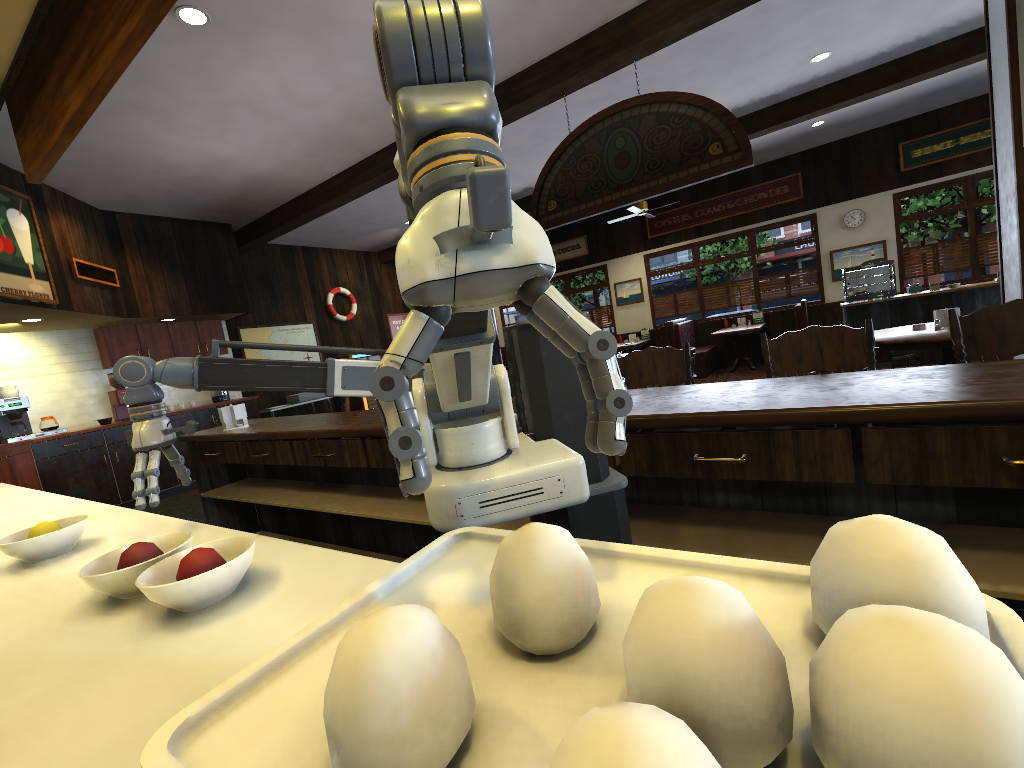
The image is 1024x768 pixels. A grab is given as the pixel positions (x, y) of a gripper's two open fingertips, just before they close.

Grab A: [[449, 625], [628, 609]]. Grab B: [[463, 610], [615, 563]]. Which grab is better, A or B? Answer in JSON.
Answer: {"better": "B", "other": "slips"}

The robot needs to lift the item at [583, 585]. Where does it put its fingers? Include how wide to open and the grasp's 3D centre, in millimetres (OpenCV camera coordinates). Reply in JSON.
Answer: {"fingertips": [[462, 601], [624, 578]], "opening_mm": 87, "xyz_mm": [16, 109, 242]}

